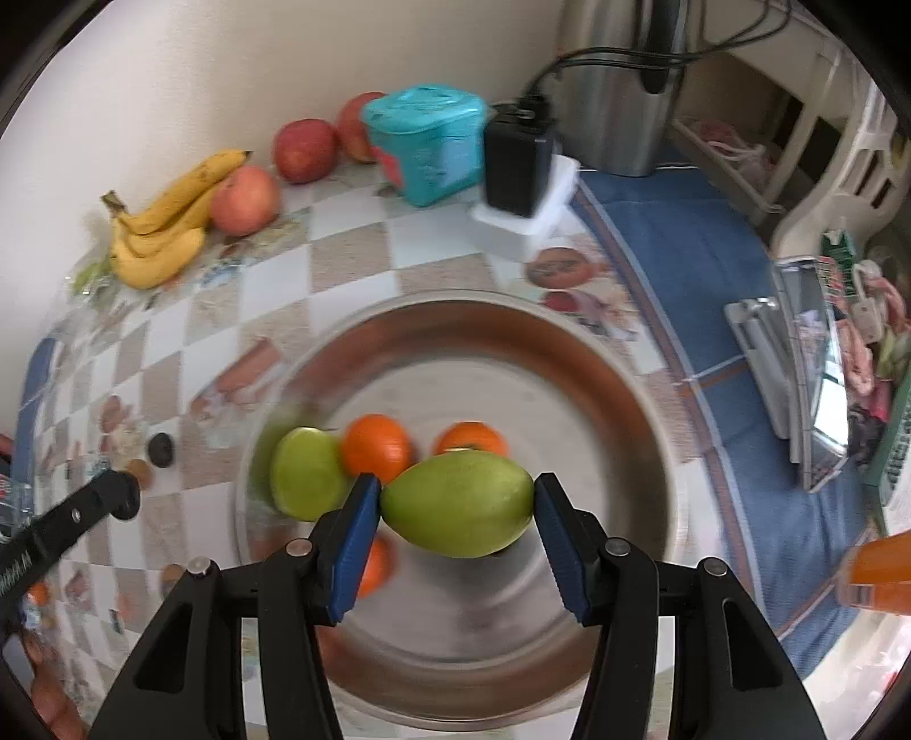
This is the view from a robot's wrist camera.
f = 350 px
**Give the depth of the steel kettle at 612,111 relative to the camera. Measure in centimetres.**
Approximately 21.9cm.

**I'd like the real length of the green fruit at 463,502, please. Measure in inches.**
Approximately 1.9in.

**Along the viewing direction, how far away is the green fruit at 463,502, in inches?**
Approximately 3.8in.

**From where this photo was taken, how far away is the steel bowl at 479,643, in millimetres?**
Approximately 152mm.

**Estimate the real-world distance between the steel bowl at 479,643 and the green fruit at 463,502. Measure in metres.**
Approximately 0.118m.

